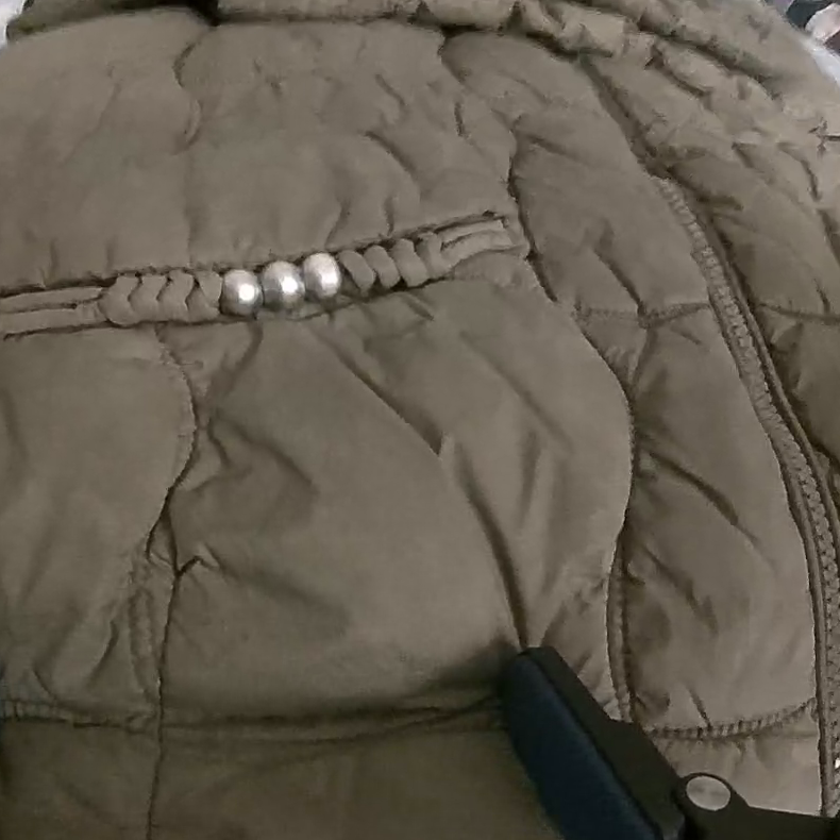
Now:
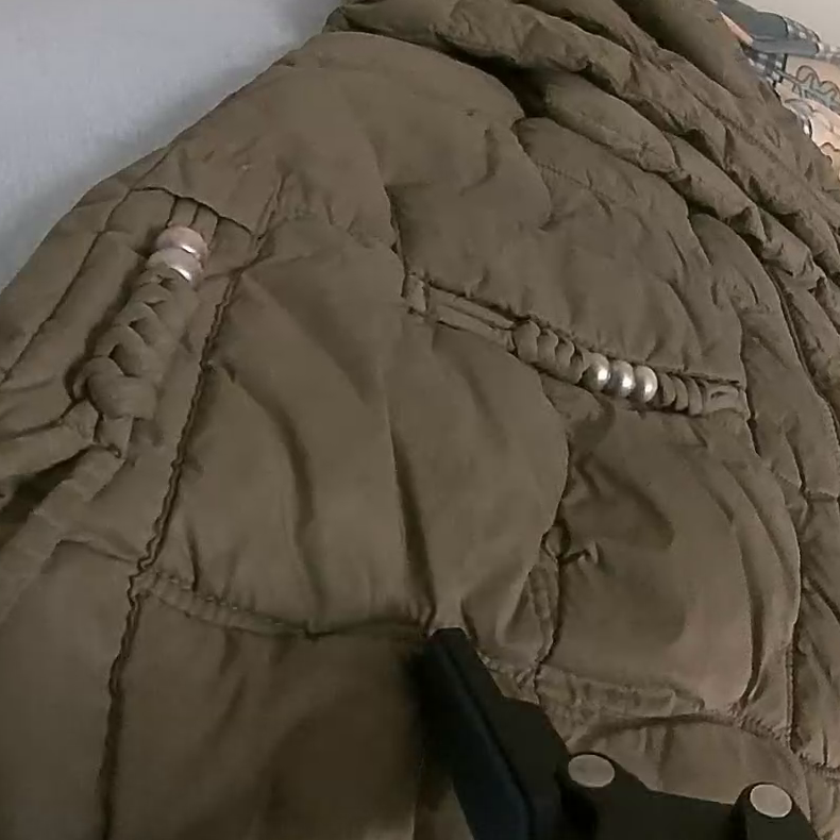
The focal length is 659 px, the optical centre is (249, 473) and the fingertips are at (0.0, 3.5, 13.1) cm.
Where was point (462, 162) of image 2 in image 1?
[63, 132]
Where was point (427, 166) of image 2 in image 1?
[18, 159]
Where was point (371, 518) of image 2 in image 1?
out of view
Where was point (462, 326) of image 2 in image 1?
[32, 328]
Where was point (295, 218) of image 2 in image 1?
out of view
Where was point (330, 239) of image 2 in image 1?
out of view
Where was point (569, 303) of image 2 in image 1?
[189, 225]
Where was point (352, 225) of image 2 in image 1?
out of view
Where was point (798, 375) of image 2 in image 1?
[610, 166]
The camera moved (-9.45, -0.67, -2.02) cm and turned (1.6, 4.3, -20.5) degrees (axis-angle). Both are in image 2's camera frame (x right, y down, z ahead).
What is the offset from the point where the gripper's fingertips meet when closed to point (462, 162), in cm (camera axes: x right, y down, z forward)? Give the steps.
Same point in image 1: (63, 132)
Lens distortion: too large to triangulate
Depth ≈ 18.3 cm
Right of the camera ≈ 6.7 cm
Down from the camera ≈ -9.8 cm
From the fingertips = (right, down, depth) - fingertips = (6.7, -9.8, 18.3) - (0.0, 3.5, 13.1) = (6.7, -13.3, 5.2) cm
If I closed now, would that point be between the fingertips? no
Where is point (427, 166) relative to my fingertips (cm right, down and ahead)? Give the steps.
Same point in image 1: (18, 159)
Lens distortion: too large to triangulate
Depth ≈ 17.5 cm
Right of the camera ≈ 5.3 cm
Down from the camera ≈ -9.1 cm
From the fingertips = (right, down, depth) - fingertips = (5.3, -9.1, 17.5) - (0.0, 3.5, 13.1) = (5.3, -12.6, 4.4) cm
If I closed now, would that point be between the fingertips? no
